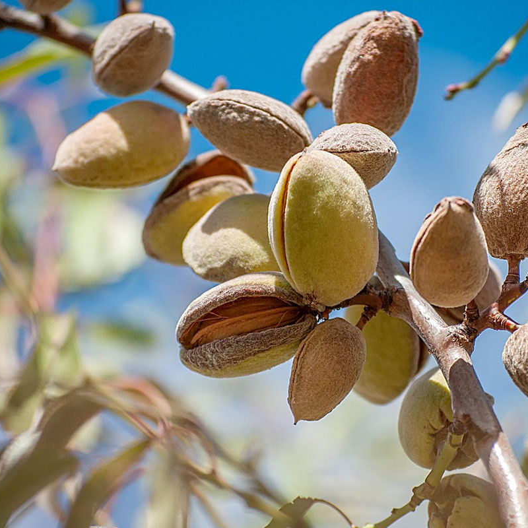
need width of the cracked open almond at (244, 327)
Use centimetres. Roughly 2.4 centimetres.
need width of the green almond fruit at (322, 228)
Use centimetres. Roughly 2.5 centimetres.
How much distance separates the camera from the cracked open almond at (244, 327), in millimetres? Around 282 millimetres.
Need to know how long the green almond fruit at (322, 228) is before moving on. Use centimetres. It comes to about 3.7 centimetres.
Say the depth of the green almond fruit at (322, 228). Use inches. About 10.3 inches.
